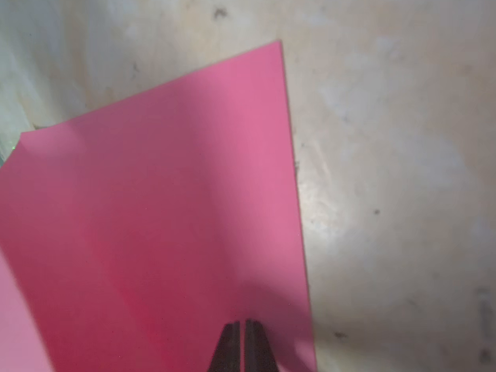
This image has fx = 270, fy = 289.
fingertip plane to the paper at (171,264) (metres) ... 0.02
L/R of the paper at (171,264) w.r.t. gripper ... left
